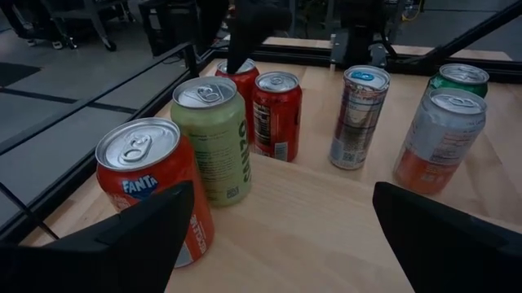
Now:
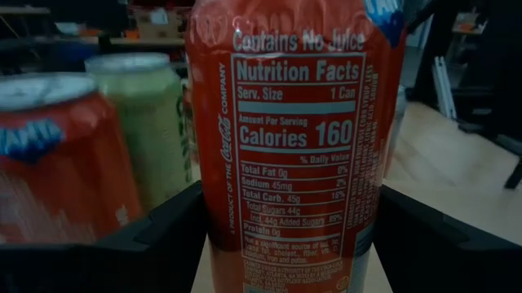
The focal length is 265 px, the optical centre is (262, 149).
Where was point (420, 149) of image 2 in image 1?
[504, 156]
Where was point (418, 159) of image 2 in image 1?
[494, 170]
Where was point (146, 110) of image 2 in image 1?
[215, 136]
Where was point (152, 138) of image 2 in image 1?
[218, 154]
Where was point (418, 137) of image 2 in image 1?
[508, 139]
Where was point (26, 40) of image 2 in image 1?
out of view
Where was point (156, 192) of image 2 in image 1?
[221, 188]
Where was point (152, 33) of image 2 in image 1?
out of view
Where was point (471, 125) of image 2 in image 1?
out of view
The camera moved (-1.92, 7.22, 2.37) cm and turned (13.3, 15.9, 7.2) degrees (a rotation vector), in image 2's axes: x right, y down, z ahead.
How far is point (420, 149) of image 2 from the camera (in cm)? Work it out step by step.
In image 1: (504, 156)
Lens distortion: small
With the camera's turn undone = (504, 156) rotated by (-13.3, -15.9, -7.2) degrees = (400, 190)
Parallax in y = 190 - 149 = 41 px
Pixels from centre = 190 - 149 = 41 px
Depth = (focal length * move down - pixels from centre * move ahead) / parallax = (265 * 7.22 - 41 * 2.37) / 41 = (1913.3 - 97.17) / 41 = 1816.13 / 41 = 44.3 cm
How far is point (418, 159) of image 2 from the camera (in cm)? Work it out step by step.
In image 1: (494, 170)
Lens distortion: small
With the camera's turn undone = (494, 170) rotated by (-13.3, -15.9, -7.2) degrees = (396, 204)
Parallax in y = 204 - 159 = 45 px
Pixels from centre = 204 - 149 = 55 px
Depth = (focal length * move down - pixels from centre * move ahead) / parallax = (265 * 7.22 - 55 * 2.37) / 45 = (1913.3 - 130.35) / 45 = 1782.95 / 45 = 39.6 cm
